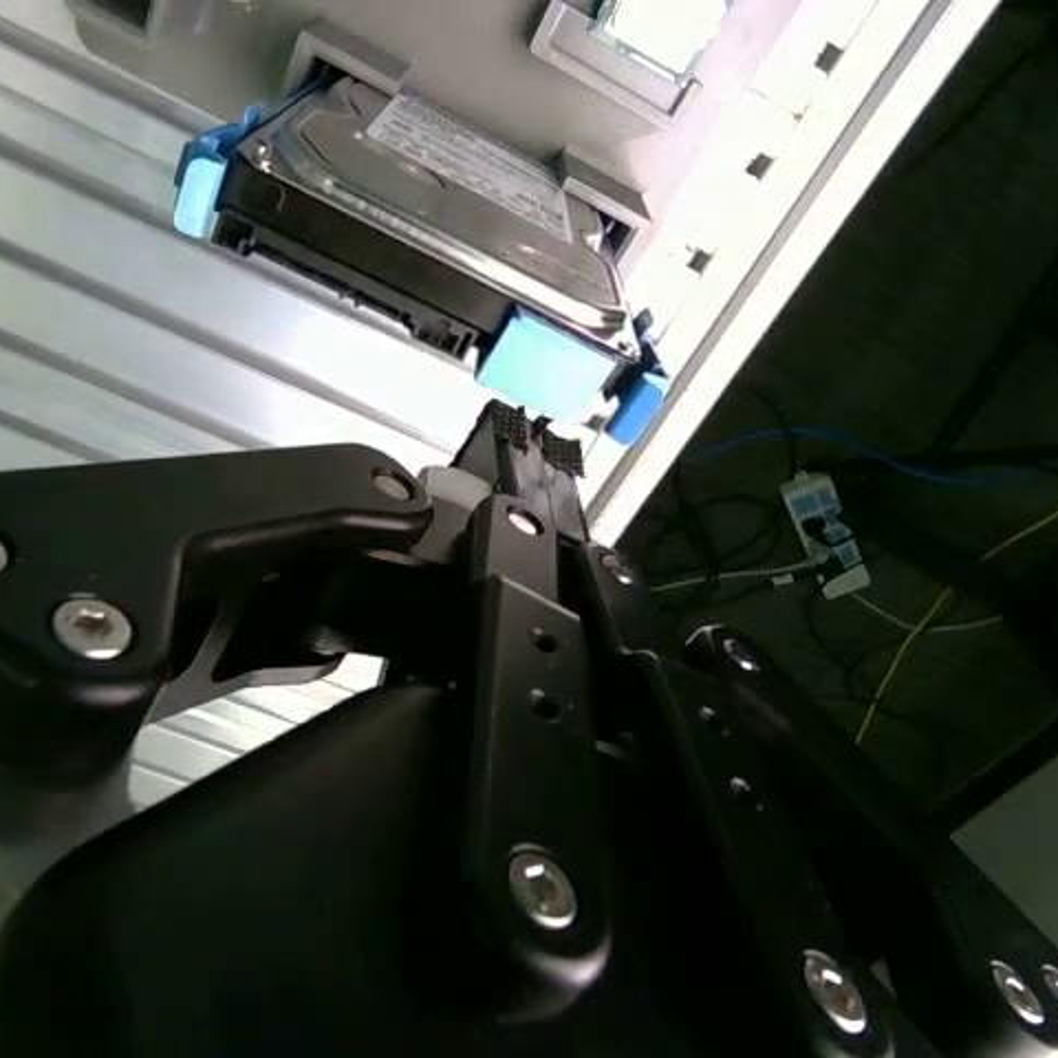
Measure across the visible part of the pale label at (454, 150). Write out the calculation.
Physical size ~ 6.0 cm
Endpoints: (380, 112), (564, 208)
Size in pixels = sqrt((564 - 380)**2 + (208 - 112)**2) = 208 px
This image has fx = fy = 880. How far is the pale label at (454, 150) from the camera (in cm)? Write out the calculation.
Distance = focal length * physical size / size in pixels = 880 * 6.0 / 208 = 25.4 cm
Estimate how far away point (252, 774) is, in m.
0.072
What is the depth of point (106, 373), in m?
0.375
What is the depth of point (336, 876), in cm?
6.7
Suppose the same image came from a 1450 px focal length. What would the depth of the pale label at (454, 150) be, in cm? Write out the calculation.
Distance = focal length * physical size / size in pixels = 1450 * 6.0 / 208 = 41.8 cm
